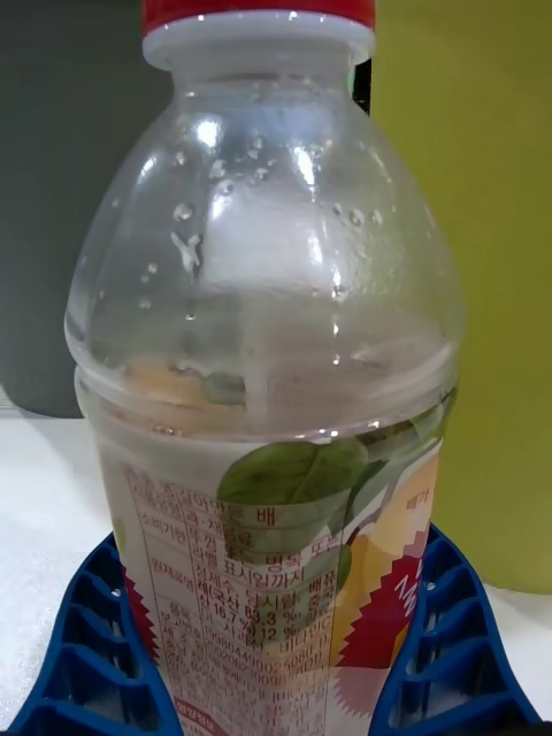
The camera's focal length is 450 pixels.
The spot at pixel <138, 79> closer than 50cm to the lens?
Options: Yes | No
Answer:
Yes
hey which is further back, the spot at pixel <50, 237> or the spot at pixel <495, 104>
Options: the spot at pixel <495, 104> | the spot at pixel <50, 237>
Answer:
the spot at pixel <50, 237>
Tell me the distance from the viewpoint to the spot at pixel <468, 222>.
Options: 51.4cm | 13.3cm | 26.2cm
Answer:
13.3cm
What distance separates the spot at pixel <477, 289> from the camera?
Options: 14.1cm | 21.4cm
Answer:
14.1cm
